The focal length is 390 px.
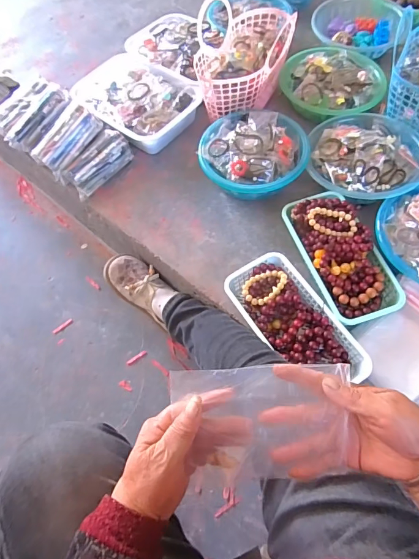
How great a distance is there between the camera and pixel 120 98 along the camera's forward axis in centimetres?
91.1

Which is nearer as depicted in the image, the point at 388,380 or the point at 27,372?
the point at 388,380

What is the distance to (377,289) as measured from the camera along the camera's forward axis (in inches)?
26.56

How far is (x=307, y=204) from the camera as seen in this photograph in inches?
29.19

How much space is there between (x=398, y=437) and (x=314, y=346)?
0.32 meters

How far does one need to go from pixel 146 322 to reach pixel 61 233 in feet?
1.18

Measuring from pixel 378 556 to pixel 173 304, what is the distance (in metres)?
0.52

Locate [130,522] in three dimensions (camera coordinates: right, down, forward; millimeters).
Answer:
(-65, 200, 322)

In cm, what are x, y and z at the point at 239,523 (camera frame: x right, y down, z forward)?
(5.5, 45.4, 72.9)

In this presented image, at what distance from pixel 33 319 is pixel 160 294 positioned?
0.34 metres

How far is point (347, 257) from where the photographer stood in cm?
69.3

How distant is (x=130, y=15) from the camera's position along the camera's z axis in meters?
1.19

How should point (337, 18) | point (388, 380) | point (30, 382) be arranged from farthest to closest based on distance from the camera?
1. point (337, 18)
2. point (30, 382)
3. point (388, 380)

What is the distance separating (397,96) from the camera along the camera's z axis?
806mm

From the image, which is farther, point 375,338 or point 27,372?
point 27,372

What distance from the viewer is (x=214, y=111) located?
2.858 feet

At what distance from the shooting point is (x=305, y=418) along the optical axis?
36.3 centimetres

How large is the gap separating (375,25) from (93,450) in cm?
120.7

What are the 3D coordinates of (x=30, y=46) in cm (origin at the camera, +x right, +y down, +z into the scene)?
(-52.0, -67.9, 114.1)

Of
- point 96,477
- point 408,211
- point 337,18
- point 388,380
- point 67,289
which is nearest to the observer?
point 96,477

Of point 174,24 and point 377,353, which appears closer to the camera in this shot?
point 377,353

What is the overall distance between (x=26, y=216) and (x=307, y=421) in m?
0.98

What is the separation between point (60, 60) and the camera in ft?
3.61
